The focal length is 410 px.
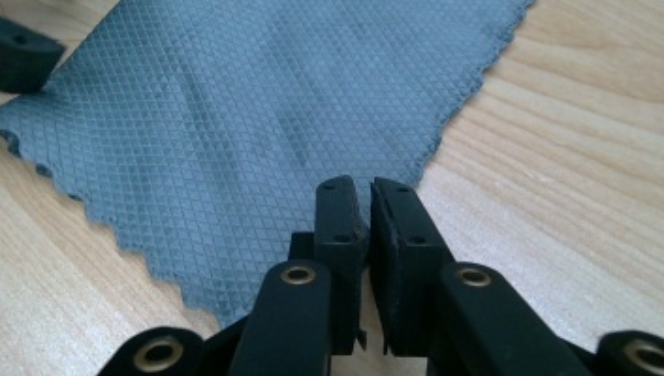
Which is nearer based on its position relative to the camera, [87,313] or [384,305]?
[384,305]

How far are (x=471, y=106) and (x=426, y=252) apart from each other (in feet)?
0.262

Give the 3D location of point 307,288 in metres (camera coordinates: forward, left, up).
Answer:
(0.065, 0.004, -0.016)

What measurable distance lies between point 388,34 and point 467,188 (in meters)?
0.064

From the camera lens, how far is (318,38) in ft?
0.481

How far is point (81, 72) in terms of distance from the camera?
129mm

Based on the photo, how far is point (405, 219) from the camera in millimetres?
80

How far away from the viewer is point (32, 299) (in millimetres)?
107

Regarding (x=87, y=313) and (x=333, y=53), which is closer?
(x=87, y=313)

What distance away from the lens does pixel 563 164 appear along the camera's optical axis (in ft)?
0.409

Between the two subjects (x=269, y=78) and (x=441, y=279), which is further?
(x=269, y=78)

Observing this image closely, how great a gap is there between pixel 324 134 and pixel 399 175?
2.5cm

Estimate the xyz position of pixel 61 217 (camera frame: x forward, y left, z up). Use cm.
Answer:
(11.8, 7.9, -0.9)

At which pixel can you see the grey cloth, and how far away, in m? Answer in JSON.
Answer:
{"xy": [288, 94], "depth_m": 0.135}

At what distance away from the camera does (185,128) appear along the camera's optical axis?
0.375 ft

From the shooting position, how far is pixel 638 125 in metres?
0.131

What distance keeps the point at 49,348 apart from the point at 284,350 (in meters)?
0.084

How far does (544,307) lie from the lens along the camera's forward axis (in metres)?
0.105
